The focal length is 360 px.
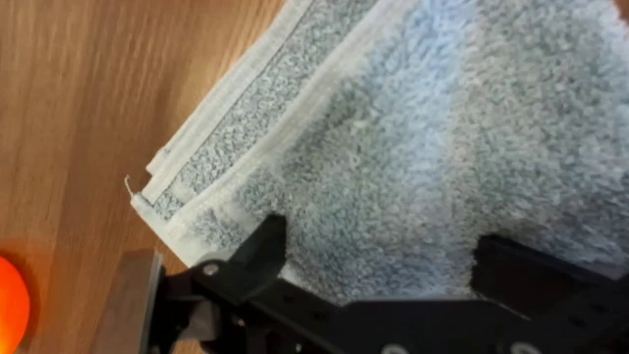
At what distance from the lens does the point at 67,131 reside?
0.577 feet

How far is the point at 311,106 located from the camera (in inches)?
5.42

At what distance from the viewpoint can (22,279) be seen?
212 millimetres

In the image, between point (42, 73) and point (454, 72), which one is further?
point (42, 73)

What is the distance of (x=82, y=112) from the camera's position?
0.17 metres

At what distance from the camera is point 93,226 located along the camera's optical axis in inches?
7.53

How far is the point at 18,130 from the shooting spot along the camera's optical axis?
18.3cm

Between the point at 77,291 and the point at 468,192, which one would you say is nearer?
the point at 468,192

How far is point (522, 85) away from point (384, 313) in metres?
0.09

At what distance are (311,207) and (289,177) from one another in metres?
0.01

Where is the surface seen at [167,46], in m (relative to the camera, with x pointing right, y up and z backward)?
(-0.061, 0.055, -0.150)

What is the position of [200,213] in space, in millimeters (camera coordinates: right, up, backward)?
(-52, -16, -163)

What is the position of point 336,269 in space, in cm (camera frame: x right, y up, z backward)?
(0.9, -3.8, -15.0)

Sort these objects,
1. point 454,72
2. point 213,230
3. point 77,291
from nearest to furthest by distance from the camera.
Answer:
point 454,72 → point 213,230 → point 77,291

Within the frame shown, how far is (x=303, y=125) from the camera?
141 millimetres

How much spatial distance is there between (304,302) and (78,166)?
0.15 meters

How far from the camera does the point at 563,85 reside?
0.380 feet

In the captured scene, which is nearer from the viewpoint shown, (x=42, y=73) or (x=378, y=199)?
(x=378, y=199)

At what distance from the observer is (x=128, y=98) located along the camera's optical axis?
0.531 ft

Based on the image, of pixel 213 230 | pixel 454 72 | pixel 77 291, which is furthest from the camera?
pixel 77 291

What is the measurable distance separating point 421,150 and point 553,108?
0.141 feet

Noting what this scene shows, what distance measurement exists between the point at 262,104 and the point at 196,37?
0.04 metres

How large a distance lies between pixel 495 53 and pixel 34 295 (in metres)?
0.27
